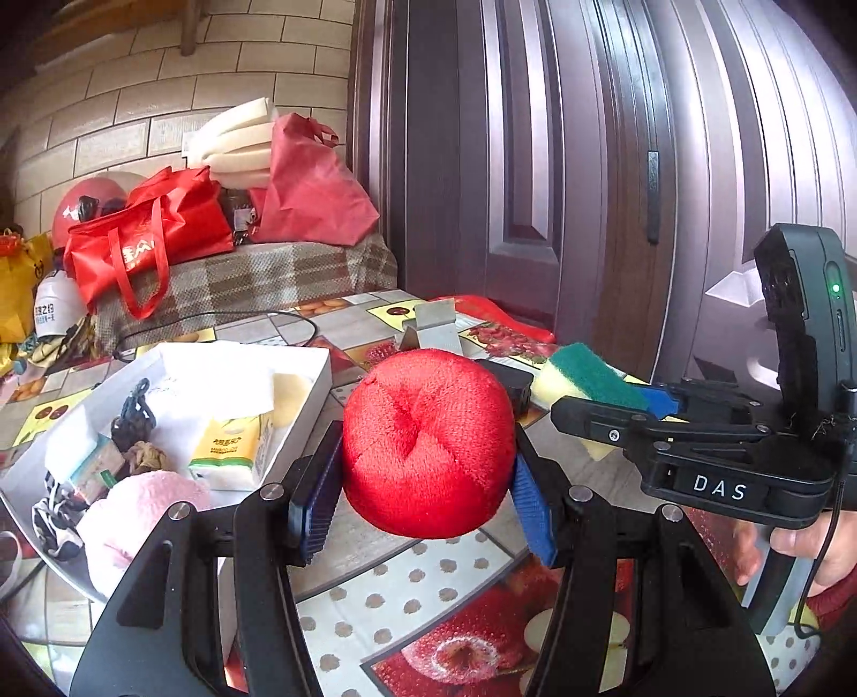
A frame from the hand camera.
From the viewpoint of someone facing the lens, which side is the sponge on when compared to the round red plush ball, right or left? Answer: Left.
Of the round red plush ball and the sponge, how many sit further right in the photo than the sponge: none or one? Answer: None.
